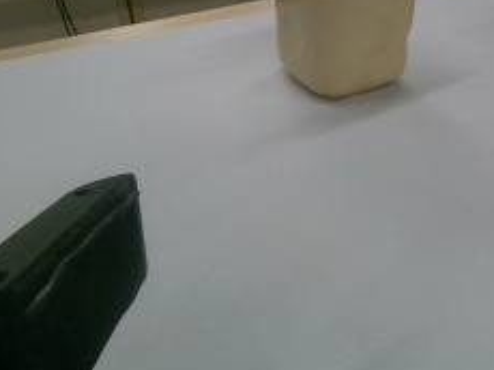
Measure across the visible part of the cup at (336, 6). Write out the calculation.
True span ~ 9.6 cm
Opposite edges: (275, 6), (413, 6)
Span in the image = 413 - 275 = 138 px
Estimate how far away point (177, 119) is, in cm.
31.5
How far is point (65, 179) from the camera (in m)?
0.263
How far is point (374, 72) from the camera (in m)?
0.334
